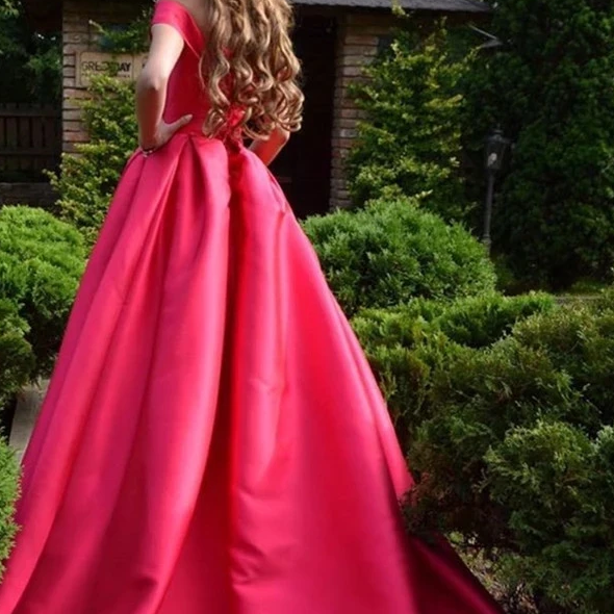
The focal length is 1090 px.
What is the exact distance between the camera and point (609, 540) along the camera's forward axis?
2.14 metres

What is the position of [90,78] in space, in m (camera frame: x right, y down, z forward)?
(-1.97, -2.07, 9.89)

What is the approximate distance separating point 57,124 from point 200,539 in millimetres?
10717

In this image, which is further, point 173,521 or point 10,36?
point 10,36

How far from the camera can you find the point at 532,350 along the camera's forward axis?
2588 mm

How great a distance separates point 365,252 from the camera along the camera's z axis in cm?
607

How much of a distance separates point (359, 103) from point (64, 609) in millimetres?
8442

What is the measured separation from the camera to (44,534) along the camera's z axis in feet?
8.16

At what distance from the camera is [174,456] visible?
8.06ft

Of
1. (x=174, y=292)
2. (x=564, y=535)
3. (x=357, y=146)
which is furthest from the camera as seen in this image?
(x=357, y=146)

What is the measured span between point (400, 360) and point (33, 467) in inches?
78.6

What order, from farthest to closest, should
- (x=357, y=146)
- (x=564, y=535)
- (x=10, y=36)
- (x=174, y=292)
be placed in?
(x=10, y=36) > (x=357, y=146) > (x=174, y=292) > (x=564, y=535)

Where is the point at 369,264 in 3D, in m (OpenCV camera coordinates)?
(0.34, -0.23, 6.06)

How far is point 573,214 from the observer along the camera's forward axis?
9866 millimetres

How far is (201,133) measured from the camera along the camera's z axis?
2.88 m

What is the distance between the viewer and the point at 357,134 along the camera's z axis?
34.4ft

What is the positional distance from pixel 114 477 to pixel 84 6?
8.11m

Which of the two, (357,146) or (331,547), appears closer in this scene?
(331,547)

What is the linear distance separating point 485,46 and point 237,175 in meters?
8.29

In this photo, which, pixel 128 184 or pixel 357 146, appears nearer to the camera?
pixel 128 184

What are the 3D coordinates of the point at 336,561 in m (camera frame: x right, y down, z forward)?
(0.07, 0.59, 2.52)

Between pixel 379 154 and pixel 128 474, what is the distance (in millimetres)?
8009

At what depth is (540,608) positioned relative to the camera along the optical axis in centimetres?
251
